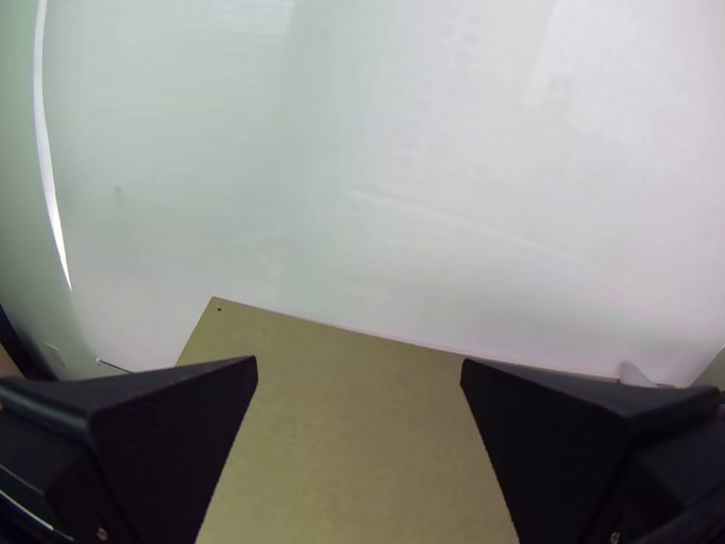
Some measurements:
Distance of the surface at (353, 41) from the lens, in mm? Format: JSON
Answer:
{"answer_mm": 346}
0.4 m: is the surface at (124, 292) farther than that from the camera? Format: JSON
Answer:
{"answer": true}
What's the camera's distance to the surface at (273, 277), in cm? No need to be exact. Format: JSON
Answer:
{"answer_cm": 55}
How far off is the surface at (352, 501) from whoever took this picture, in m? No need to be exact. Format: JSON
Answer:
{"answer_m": 0.36}
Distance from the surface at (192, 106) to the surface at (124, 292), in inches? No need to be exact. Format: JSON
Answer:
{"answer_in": 17}
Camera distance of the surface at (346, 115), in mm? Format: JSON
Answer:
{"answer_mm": 402}
